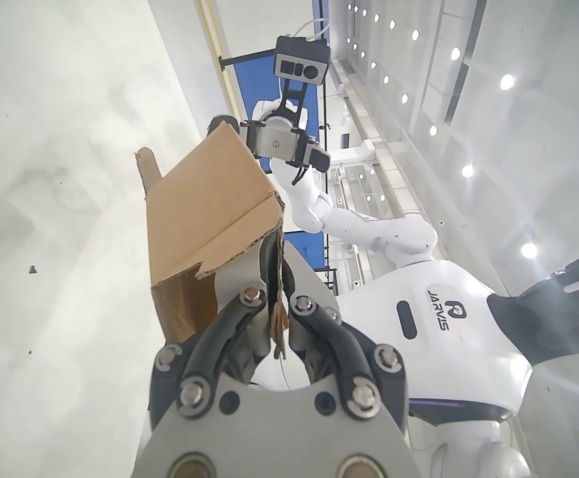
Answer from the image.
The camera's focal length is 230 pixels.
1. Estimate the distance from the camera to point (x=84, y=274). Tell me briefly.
26 cm, roughly.
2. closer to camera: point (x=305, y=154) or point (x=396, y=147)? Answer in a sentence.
Pretty sure it's point (x=305, y=154).
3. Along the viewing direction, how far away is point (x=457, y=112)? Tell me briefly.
About 417 cm.
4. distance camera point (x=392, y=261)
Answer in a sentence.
The depth is 60 cm.
